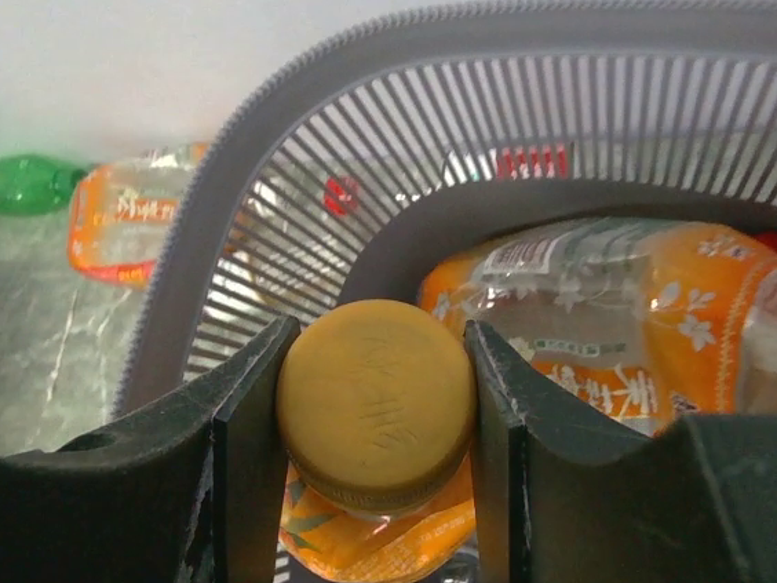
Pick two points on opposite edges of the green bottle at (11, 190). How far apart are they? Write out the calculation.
True span ~ 6.2 cm
Opposite edges: (11, 156), (12, 215)
Span in pixels = sqrt((12 - 11)**2 + (215 - 156)**2) = 59 px
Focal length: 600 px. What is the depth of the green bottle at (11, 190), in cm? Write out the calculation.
Depth = focal length * true span / span in pixels = 600 * 6.2 / 59 = 63.1 cm
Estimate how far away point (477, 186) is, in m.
0.25
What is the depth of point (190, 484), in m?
0.07
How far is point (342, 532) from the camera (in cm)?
12.7
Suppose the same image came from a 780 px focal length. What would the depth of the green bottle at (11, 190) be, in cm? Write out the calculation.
Depth = focal length * true span / span in pixels = 780 * 6.2 / 59 = 82.0 cm
